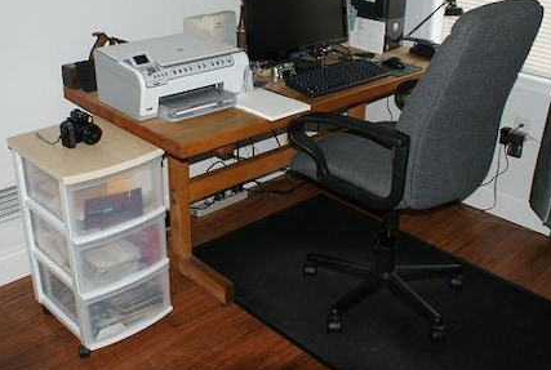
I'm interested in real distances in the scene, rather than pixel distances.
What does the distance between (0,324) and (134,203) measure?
29.0 inches

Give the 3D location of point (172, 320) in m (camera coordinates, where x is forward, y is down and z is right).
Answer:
(2.53, 0.51, -0.39)

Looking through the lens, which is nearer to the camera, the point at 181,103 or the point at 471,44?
the point at 471,44

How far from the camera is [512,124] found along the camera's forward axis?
310 cm

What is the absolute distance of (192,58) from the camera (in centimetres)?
237

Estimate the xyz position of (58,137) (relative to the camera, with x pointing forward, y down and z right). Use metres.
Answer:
(2.36, -0.17, -0.77)

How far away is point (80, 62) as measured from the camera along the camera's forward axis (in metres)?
2.55

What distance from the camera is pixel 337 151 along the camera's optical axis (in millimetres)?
2430

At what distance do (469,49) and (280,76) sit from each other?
96 cm

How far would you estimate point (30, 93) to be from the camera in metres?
2.55

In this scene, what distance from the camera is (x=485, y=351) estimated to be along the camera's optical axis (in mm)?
2389

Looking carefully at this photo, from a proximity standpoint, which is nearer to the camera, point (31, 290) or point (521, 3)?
point (521, 3)

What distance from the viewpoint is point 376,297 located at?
2.66 m

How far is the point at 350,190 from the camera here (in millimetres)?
2272

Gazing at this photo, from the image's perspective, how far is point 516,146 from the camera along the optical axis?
3080mm

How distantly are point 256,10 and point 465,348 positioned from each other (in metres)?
1.50

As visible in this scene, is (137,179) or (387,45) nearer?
(137,179)

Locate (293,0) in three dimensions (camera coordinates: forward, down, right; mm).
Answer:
(2791, -775, 76)

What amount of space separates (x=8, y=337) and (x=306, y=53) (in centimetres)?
168

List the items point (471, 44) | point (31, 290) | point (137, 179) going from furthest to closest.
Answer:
point (31, 290) > point (137, 179) > point (471, 44)

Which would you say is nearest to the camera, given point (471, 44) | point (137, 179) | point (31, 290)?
point (471, 44)

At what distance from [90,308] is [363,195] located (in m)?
1.01

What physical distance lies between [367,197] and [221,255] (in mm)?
901
